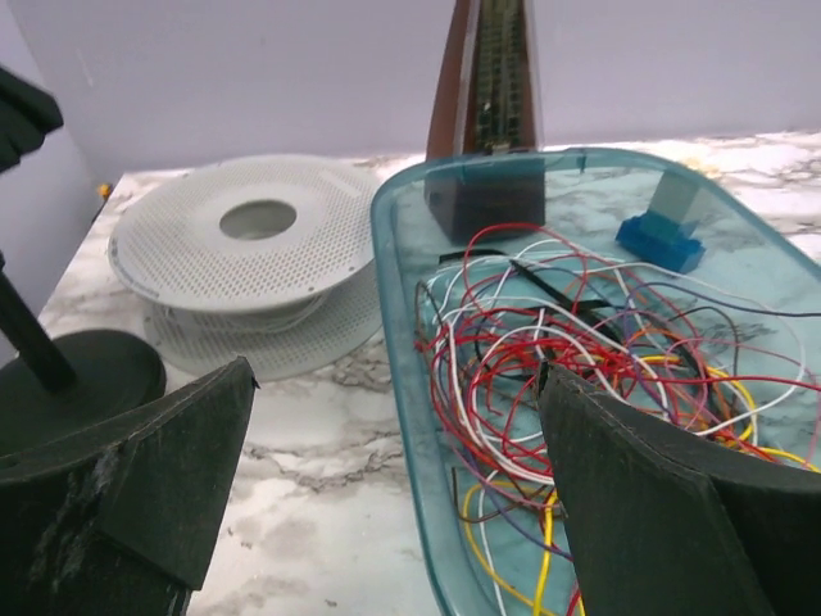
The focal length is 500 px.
If the blue block at (671, 250) tows the spool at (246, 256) behind it, which way is the pair heading in the image, right or left? Right
If the photo is rotated 180 degrees, on which side of the spool does the blue block at (671, 250) appear, right or left? Left
